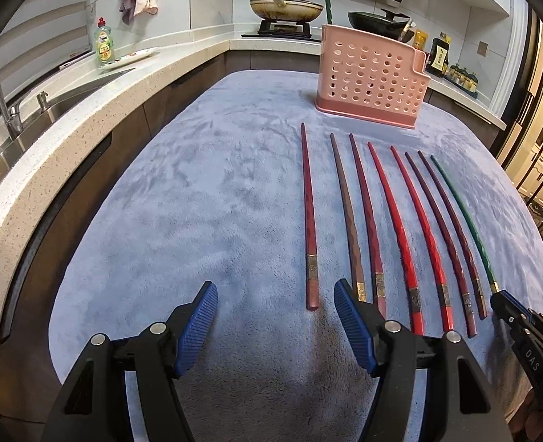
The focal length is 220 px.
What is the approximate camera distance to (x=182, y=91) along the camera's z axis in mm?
418

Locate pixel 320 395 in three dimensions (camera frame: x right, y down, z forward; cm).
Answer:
(2.8, 10.2, 10.0)

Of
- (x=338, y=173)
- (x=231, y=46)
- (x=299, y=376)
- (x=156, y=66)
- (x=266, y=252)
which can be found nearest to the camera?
(x=299, y=376)

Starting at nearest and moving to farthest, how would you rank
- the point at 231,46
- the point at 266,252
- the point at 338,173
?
the point at 266,252, the point at 338,173, the point at 231,46

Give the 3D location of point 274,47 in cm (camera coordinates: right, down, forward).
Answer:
(0.8, -58.7, 59.0)

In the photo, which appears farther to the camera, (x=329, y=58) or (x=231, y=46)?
(x=231, y=46)

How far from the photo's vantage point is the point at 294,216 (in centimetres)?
18.3

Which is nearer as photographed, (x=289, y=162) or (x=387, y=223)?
(x=387, y=223)

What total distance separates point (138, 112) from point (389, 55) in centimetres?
40.5

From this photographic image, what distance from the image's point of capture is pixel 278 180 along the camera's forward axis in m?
0.21

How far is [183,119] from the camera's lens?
292mm

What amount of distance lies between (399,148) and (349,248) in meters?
0.20

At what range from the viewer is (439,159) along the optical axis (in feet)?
0.85

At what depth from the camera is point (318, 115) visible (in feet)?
1.00

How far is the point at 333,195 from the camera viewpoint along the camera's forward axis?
0.655ft

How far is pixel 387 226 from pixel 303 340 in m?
0.12

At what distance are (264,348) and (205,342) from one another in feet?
0.12

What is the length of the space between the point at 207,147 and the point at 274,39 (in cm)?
65.1

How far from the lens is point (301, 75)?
45.9cm

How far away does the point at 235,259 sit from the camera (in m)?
0.16

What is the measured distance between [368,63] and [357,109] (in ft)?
0.27

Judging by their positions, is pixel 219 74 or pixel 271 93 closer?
pixel 271 93

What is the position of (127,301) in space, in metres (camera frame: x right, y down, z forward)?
(-0.104, 0.058, 0.130)
